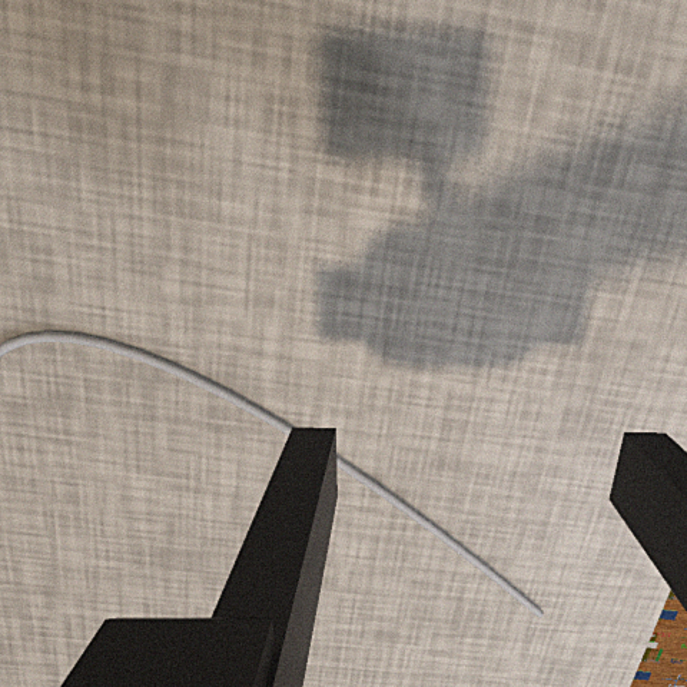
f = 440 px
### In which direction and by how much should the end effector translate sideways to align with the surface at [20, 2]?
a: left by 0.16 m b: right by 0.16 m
a

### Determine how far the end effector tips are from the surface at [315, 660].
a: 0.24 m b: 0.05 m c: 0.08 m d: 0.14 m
a

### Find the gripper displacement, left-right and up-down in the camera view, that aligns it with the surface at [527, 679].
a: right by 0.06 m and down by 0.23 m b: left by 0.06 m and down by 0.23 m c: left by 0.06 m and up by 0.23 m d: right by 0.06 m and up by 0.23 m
a

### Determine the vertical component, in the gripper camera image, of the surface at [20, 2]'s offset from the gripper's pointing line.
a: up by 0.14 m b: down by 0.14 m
a

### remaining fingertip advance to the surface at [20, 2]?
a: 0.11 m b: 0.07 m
a

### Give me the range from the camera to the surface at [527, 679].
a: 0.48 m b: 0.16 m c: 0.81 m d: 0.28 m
d

